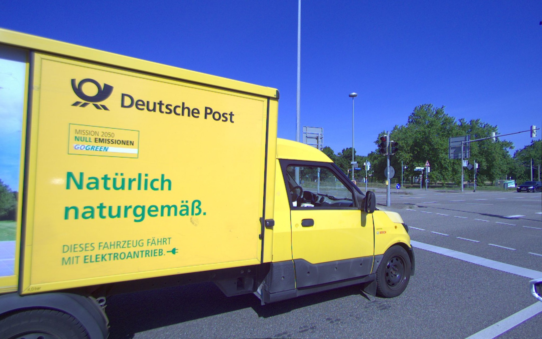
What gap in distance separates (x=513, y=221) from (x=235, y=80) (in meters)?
10.8

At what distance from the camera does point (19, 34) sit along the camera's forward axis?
163cm

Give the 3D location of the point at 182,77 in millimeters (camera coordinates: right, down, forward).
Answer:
(-669, -669, 2056)

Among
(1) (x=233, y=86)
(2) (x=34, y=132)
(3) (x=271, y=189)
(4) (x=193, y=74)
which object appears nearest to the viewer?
(2) (x=34, y=132)

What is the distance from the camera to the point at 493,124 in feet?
198

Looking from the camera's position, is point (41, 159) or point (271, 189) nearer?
point (41, 159)

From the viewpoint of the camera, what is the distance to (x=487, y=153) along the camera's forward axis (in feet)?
186

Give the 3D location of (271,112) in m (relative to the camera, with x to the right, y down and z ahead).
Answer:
(-0.01, -0.50, 2.45)

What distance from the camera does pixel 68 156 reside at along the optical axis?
1.76 metres

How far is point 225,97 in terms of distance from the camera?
2255 mm

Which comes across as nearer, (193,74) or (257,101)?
(193,74)

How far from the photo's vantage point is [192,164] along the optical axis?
7.08 ft

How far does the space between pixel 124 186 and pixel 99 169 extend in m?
0.18

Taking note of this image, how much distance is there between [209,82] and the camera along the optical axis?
2.15 meters

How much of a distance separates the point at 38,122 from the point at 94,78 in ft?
1.37

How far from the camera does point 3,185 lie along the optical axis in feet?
5.35

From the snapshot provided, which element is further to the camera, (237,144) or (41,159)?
(237,144)

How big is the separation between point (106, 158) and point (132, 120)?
0.30 metres

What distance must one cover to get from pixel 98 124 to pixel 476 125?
7781 cm

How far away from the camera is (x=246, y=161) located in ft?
7.76

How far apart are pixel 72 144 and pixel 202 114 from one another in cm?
86

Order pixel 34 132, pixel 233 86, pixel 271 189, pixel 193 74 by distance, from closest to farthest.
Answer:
pixel 34 132, pixel 193 74, pixel 233 86, pixel 271 189

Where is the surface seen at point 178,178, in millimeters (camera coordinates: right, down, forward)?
(-707, 53, 2086)
